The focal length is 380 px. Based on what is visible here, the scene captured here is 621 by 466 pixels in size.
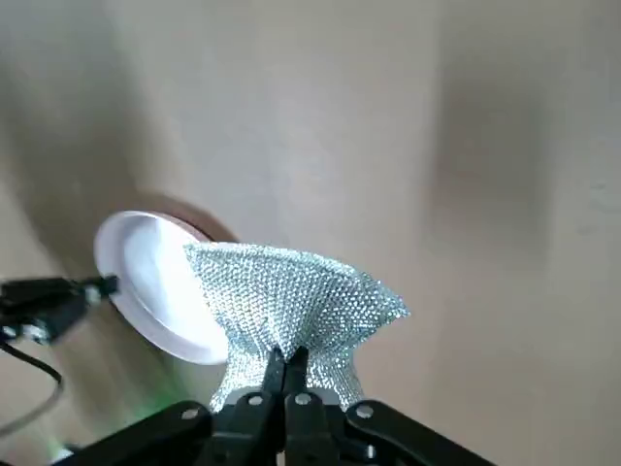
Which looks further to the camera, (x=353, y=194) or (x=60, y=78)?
(x=60, y=78)

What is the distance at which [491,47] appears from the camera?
8.03 inches

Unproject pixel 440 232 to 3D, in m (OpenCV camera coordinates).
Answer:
(0.090, -0.002, 0.264)

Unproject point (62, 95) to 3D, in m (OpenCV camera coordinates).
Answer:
(-0.231, -0.129, 0.345)

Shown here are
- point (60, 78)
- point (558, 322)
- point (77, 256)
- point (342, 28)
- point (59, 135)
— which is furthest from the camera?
point (77, 256)

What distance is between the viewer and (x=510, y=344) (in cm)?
28.2

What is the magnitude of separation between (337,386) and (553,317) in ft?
0.626

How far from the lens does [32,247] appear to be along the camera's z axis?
1.602 ft

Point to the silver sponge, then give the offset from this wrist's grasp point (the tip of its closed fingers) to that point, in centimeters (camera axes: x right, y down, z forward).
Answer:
[297, 305], offset (0.3, -2.8, -1.2)

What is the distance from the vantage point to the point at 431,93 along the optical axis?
226 mm

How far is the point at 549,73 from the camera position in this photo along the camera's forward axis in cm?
19.9

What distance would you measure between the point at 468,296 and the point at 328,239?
0.114 m

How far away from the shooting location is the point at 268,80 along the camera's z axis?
0.261 meters

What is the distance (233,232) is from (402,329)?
0.169m

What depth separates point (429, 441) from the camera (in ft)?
0.294

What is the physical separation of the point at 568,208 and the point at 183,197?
297mm

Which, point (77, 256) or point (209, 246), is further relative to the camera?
point (77, 256)

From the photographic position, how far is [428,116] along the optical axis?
232 mm
